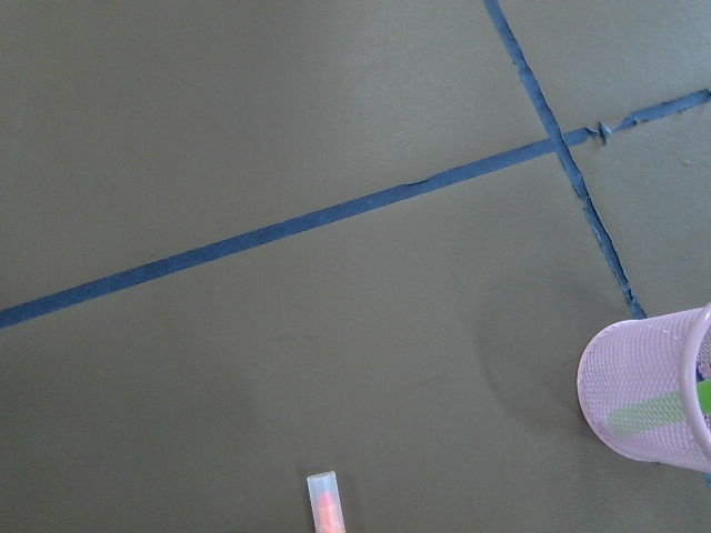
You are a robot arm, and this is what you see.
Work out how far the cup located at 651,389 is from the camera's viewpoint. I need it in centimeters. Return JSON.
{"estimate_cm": 24.1}
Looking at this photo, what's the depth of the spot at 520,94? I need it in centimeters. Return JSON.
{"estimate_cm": 34.9}
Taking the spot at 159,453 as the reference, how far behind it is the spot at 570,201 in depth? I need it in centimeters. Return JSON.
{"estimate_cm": 5.3}
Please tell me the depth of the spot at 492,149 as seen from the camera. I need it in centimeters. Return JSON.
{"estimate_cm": 33.8}
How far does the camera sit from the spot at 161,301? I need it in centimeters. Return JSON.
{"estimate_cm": 30.0}
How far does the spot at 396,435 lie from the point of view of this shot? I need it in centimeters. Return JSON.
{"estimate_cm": 29.3}
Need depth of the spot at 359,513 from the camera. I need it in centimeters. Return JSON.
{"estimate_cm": 28.3}
